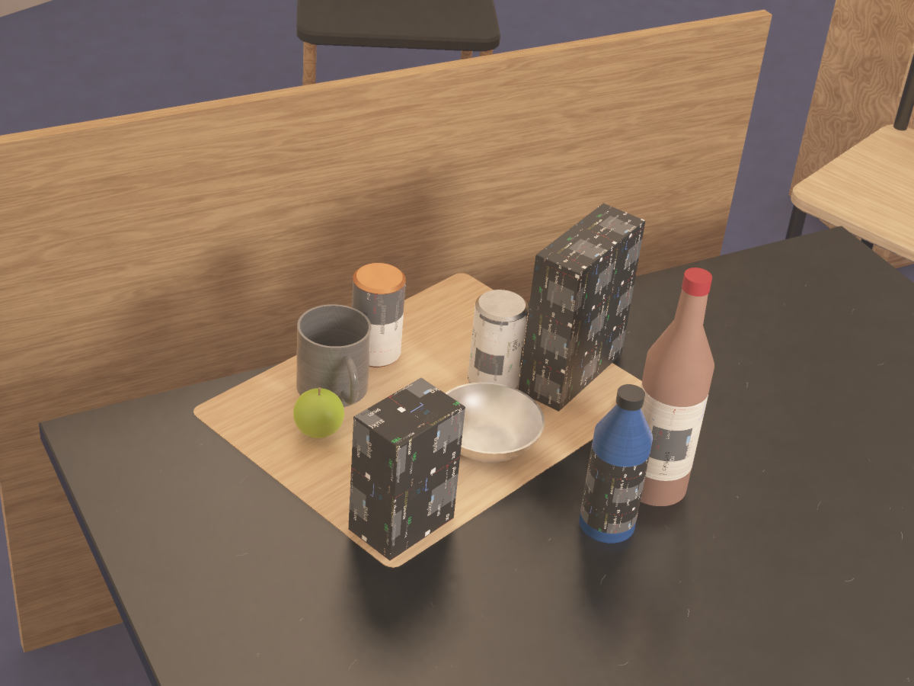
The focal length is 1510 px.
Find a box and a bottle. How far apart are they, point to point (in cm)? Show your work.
Box: at (404, 467), depth ≈ 159.1 cm
Bottle: at (677, 393), depth ≈ 166.8 cm
Offset across the image ≈ 30.8 cm
Depth offset = 166.8 - 159.1 = 7.7 cm
Total distance = √(offset across the image² + depth offset²) = √(30.8² + 7.7²) = 31.7 cm
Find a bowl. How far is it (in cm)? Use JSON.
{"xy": [497, 421], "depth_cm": 185.8}
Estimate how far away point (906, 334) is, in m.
2.089
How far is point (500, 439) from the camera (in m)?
1.835
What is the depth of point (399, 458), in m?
1.575
